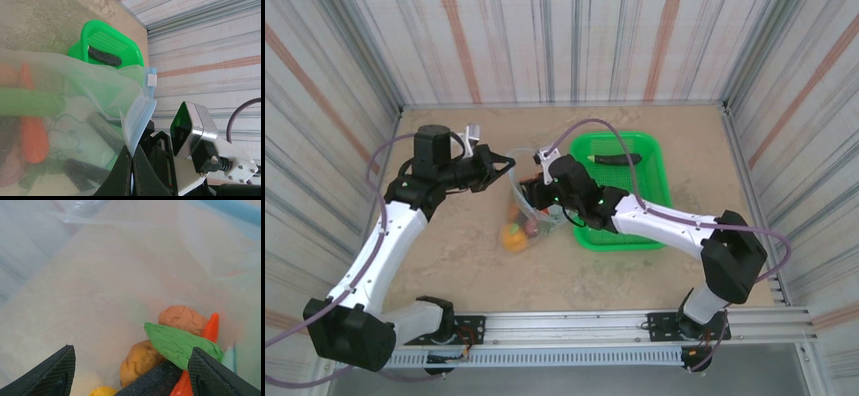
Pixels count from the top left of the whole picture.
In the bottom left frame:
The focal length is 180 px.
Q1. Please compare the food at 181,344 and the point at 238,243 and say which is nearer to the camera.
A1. the food at 181,344

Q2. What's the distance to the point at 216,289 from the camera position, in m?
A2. 0.318 m

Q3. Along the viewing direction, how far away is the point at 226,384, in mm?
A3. 63 mm

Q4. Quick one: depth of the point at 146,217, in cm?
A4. 49.2 cm

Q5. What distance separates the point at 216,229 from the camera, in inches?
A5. 15.4 in

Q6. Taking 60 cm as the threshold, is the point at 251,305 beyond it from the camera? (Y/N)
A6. N

